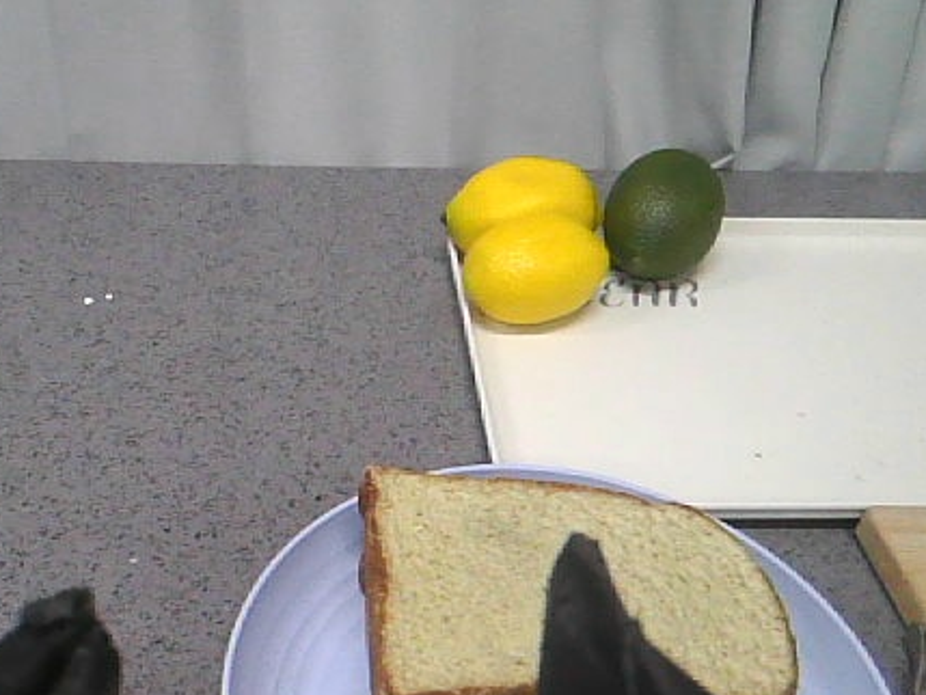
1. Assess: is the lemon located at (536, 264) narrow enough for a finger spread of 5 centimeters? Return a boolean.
False
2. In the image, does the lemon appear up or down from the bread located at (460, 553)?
Up
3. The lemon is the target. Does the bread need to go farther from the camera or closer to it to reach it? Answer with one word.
Farther
